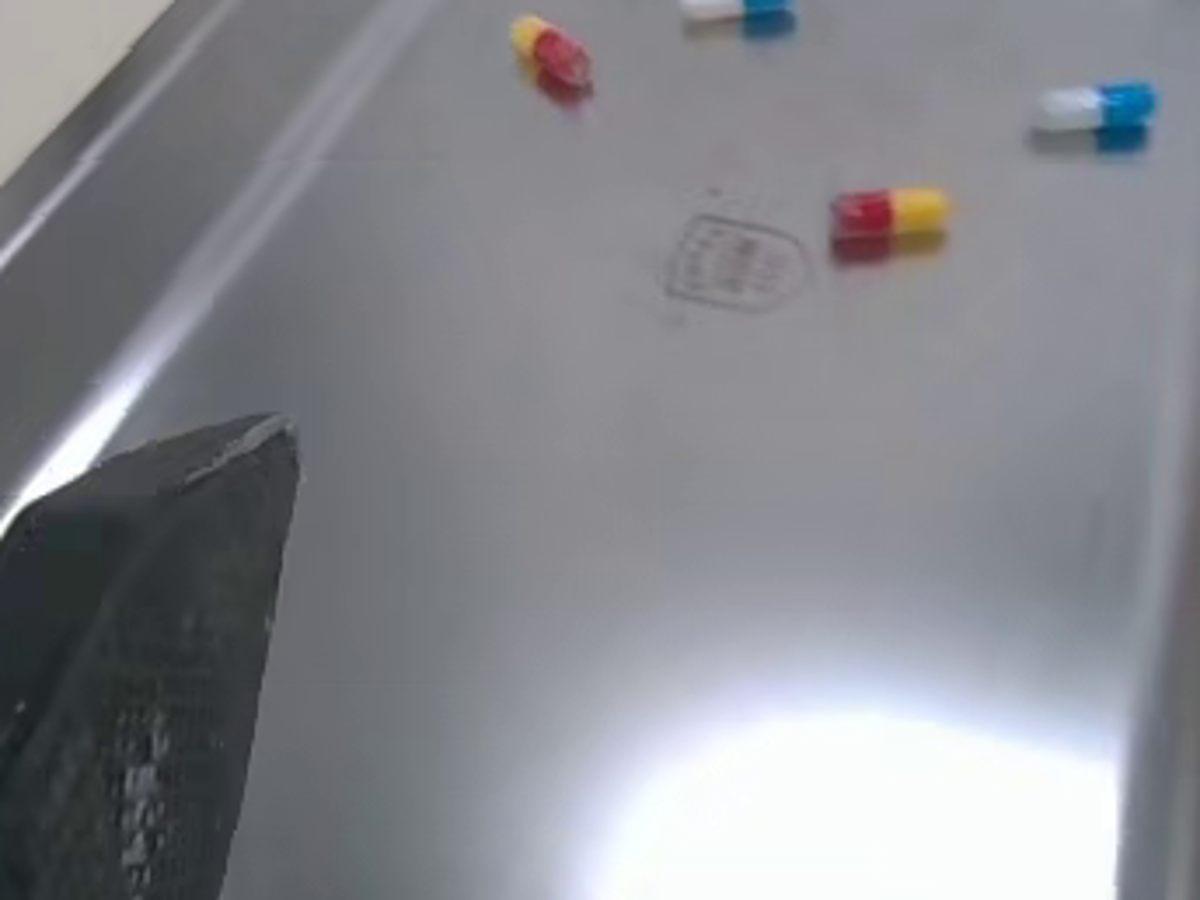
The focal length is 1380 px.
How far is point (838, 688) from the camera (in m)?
0.180
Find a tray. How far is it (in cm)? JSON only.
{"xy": [793, 755], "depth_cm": 17.4}
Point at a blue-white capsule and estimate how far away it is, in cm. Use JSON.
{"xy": [1104, 109], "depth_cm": 24.7}
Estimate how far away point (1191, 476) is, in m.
0.196
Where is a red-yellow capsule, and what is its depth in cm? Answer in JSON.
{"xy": [545, 50], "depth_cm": 26.9}
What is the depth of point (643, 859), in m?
0.166
